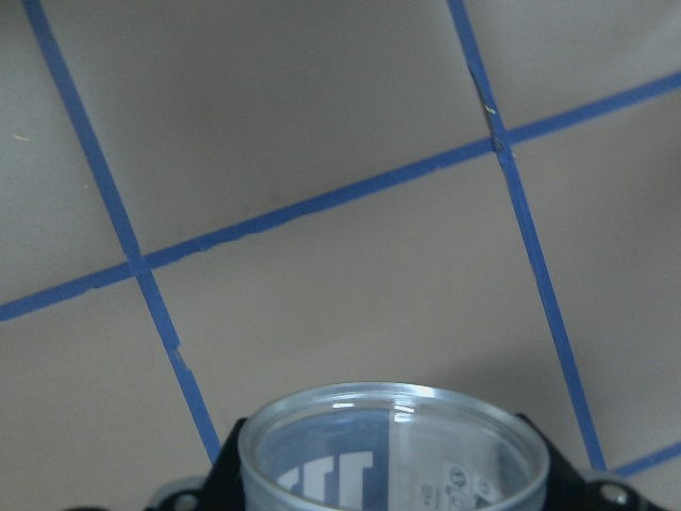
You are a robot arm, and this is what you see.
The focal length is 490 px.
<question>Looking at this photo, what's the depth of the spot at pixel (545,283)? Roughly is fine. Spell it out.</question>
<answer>Thirteen inches</answer>
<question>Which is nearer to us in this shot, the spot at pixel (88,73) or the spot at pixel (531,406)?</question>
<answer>The spot at pixel (88,73)</answer>
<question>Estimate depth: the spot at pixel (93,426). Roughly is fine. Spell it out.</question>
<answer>Twelve inches</answer>
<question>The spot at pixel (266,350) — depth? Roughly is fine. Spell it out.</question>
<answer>Twelve inches</answer>
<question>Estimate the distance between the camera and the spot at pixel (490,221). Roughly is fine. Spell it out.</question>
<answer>Thirteen inches</answer>
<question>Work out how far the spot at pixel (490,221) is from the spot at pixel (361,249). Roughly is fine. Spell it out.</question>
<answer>Three inches</answer>
